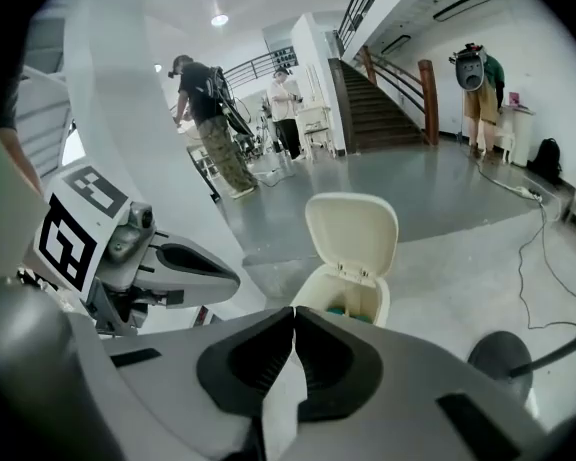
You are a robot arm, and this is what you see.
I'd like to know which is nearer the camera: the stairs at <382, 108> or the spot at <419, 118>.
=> It's the stairs at <382, 108>.
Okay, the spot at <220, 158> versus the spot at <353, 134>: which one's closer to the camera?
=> The spot at <220, 158>.
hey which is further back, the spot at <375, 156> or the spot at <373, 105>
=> The spot at <373, 105> is the more distant one.
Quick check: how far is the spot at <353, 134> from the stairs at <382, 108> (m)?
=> I get 1.28 m.
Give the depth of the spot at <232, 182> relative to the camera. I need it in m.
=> Approximately 1.56 m.
